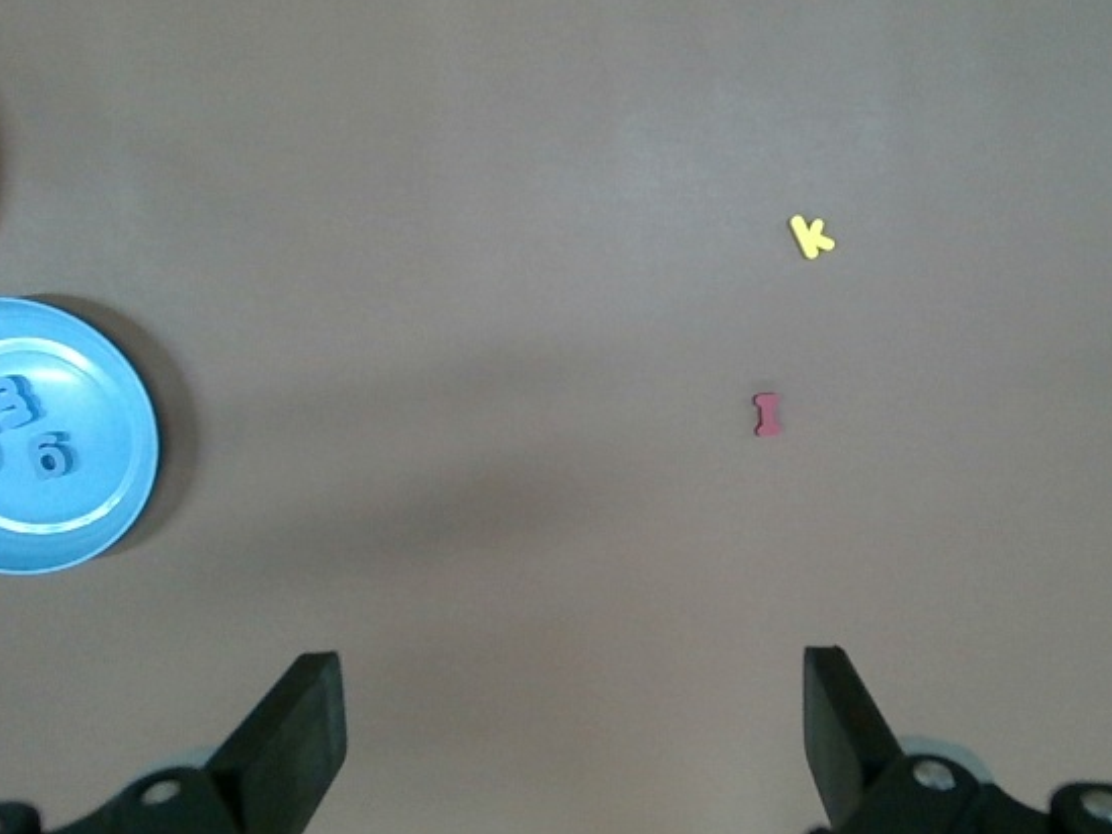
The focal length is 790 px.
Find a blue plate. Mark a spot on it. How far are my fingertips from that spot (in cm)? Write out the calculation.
Where the fingertips would meet: at (574, 660), depth ≈ 16.4 cm
Blue plate: at (65, 432), depth ≈ 56.2 cm
Forward = object depth - fingertip depth = 56.2 - 16.4 = 39.8 cm
Right of the fingertips ≈ -39.5 cm
Down from the fingertips ≈ -1.9 cm
Distance = √(forward² + right² + down²) = √(39.8² + (-39.5)² + (-1.9)²) = 56.1 cm
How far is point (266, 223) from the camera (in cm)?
55.4
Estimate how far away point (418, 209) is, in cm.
55.7
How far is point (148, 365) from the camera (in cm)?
56.4
